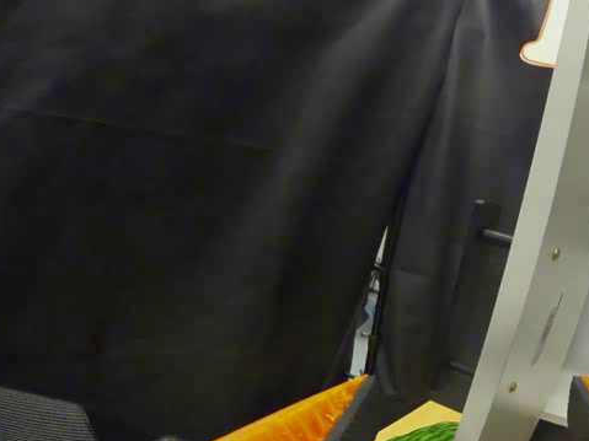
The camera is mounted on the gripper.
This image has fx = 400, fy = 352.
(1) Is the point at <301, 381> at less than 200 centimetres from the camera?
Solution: Yep.
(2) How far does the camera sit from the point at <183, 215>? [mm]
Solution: 524 millimetres.
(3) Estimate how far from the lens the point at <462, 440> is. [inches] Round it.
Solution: 7 inches.
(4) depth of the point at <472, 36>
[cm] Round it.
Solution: 76 centimetres.
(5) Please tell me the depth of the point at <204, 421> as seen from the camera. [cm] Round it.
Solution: 58 centimetres.
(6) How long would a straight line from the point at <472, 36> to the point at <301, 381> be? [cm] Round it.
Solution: 93 centimetres.
